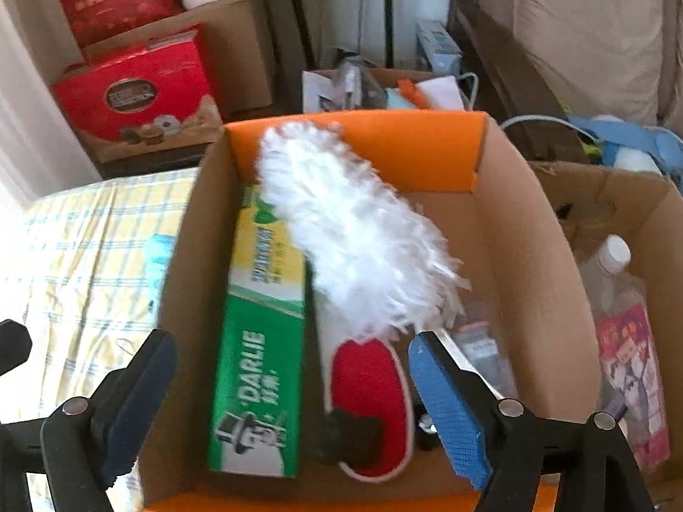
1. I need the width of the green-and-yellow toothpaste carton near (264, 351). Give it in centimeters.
Close to 5.6 cm.
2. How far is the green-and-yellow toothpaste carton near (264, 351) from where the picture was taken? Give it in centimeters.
Looks like 22.6 cm.
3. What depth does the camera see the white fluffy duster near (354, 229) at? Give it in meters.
0.219 m from the camera.
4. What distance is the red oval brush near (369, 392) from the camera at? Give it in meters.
Maybe 0.218 m.
